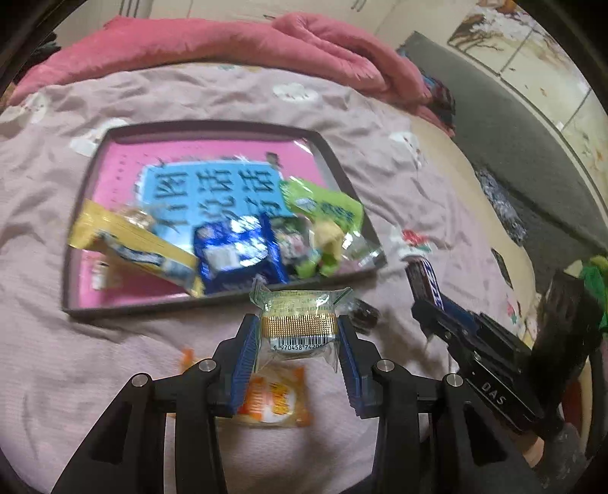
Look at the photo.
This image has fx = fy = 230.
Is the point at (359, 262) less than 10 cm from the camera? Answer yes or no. No.
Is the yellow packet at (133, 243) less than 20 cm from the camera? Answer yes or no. Yes.
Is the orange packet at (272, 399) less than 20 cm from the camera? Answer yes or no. Yes.
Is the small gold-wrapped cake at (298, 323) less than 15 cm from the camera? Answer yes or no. Yes.
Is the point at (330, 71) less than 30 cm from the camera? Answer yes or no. No.
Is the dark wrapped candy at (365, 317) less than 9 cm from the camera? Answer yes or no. No.
